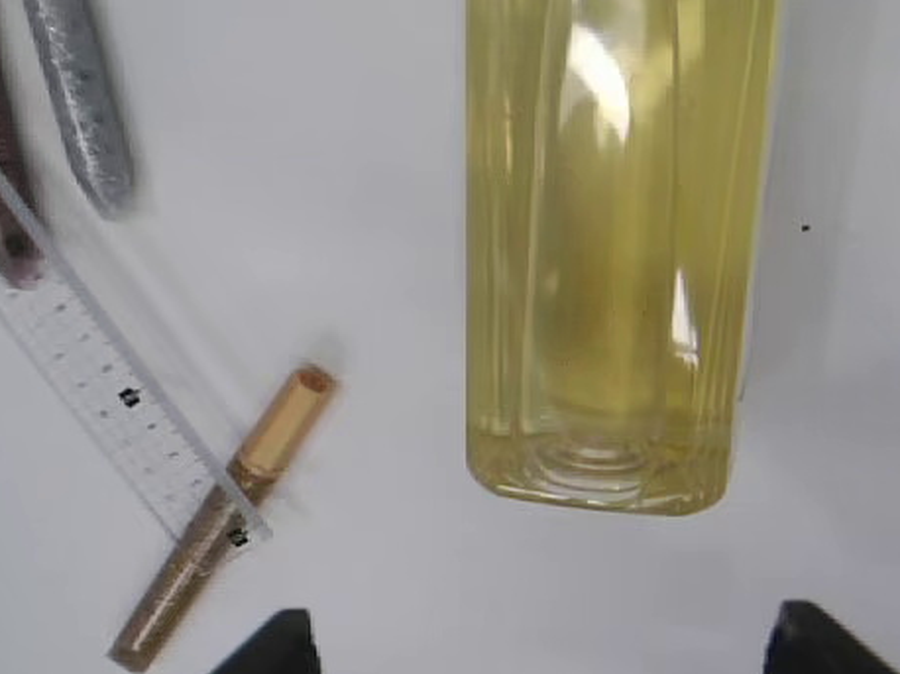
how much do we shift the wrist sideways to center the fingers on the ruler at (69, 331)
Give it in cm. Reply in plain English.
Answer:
The lateral move that lines the hand up with the ruler at (69, 331) is 12.5 cm to the left.
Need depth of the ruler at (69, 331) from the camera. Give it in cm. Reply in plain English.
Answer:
As far as I can tell, the ruler at (69, 331) is 26.8 cm from the camera.
